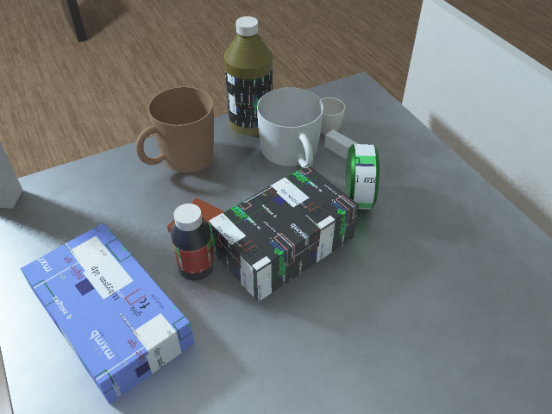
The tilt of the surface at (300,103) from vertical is 2°.
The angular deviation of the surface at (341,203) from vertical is 90°.
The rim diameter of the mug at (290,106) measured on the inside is 3.6 inches.
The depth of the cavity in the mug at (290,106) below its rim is 2.8 inches.
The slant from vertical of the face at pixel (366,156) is 81°.
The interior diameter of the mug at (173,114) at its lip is 3.3 inches.
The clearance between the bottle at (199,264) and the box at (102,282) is 1.6 inches.
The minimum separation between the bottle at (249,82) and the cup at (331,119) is 2.6 inches.
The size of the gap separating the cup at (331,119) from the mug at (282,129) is 0.3 inches.
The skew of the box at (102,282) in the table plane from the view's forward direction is 41°.
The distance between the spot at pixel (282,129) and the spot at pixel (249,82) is 3.5 inches.
